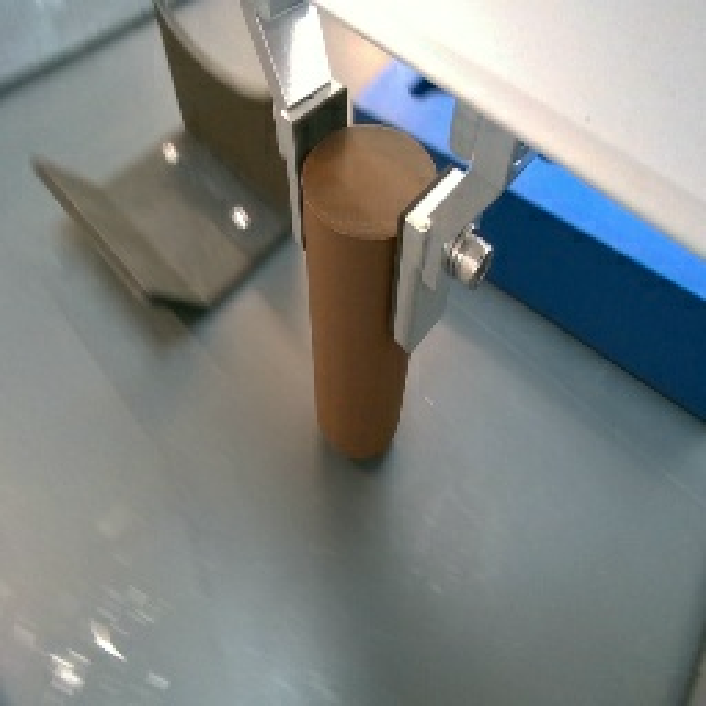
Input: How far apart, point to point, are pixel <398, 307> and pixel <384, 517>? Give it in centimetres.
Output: I'd say 9.5 cm.
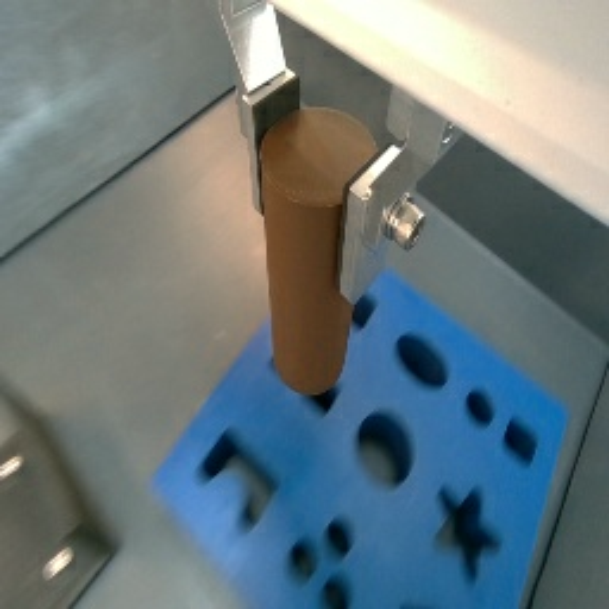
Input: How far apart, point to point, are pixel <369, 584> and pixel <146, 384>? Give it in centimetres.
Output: I'd say 22.8 cm.
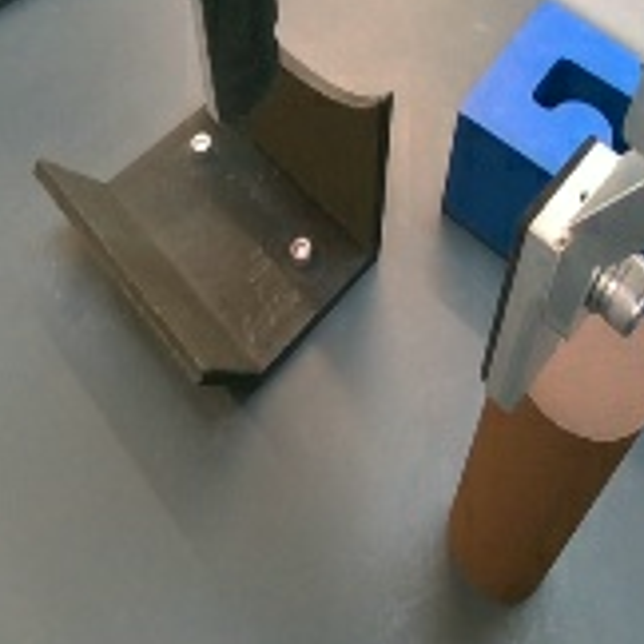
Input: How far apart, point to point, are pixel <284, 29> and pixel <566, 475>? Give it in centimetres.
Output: I'd say 28.9 cm.
